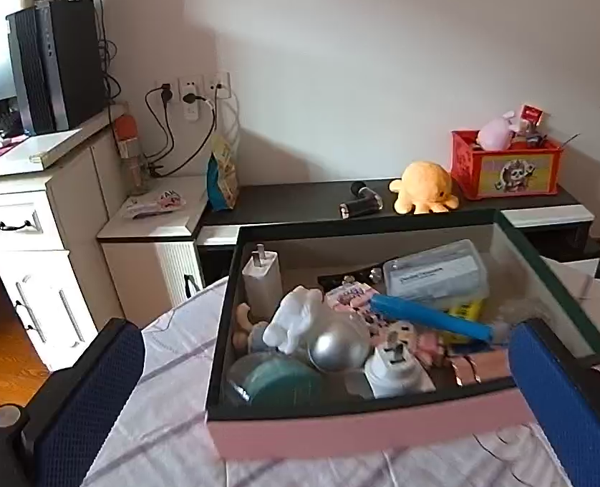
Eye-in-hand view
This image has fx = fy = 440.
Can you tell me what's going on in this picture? A gripper's two blue-padded jaws are on either side of an open box full of small odds and ends, with a low cabinet, an orange plush toy and a red basket against the wall behind.
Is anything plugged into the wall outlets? Yes, black plugs with cords.
Estimate how far from the lens the blue pen-like stick at (433, 317) is. [cm] Roughly is fine. 34
